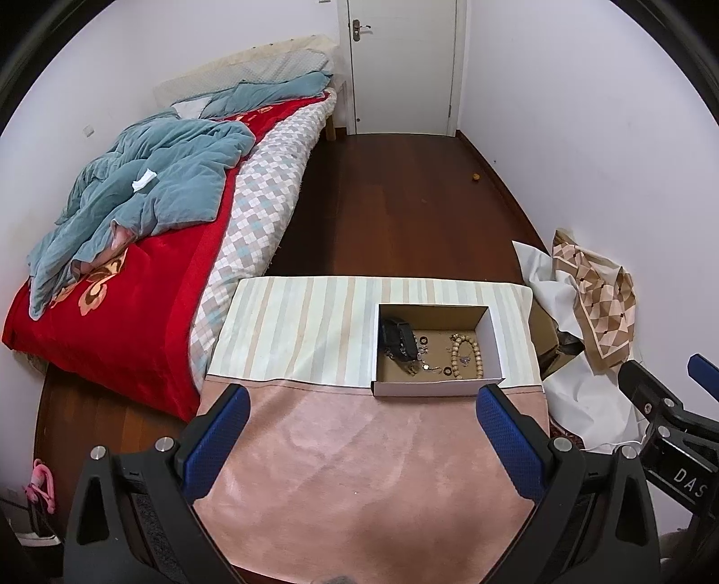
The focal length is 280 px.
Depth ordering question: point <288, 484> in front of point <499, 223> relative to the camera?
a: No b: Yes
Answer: b
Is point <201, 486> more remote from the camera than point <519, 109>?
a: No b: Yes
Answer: a
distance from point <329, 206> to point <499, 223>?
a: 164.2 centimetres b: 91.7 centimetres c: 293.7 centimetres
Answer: b
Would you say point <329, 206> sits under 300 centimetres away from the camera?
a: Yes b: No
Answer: a
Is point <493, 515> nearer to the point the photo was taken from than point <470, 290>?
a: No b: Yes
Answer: b
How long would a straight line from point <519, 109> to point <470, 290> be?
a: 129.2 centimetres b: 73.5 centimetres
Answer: a
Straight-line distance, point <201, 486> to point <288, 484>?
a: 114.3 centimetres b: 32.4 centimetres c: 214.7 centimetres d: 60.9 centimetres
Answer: b
